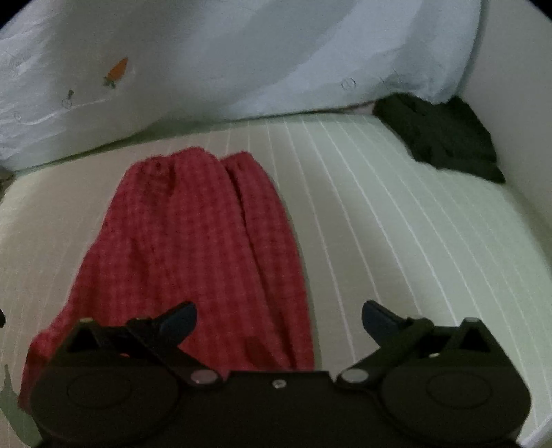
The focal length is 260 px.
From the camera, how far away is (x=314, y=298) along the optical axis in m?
0.227

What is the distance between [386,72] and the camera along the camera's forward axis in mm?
421

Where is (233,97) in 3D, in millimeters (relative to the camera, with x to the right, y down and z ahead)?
(-93, -277, 438)

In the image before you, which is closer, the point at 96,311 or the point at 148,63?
the point at 96,311

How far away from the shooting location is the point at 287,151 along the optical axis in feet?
1.343

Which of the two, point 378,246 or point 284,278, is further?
point 378,246

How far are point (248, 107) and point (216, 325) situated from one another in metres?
0.431

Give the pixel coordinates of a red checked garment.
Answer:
(193, 248)

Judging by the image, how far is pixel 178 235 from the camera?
0.868 feet

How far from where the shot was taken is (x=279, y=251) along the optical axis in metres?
0.243

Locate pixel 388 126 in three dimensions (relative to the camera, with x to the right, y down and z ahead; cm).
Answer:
(24.6, -25.8, 50.8)

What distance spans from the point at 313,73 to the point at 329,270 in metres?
0.390

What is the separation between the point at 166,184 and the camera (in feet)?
0.999

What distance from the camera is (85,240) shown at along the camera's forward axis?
0.272m

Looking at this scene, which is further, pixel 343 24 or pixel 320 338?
pixel 343 24

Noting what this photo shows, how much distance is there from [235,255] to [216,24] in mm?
373

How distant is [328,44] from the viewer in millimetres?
367

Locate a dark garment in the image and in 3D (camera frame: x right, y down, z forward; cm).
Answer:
(442, 138), at (30.5, -19.3, 39.0)

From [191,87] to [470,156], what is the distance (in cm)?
54.7
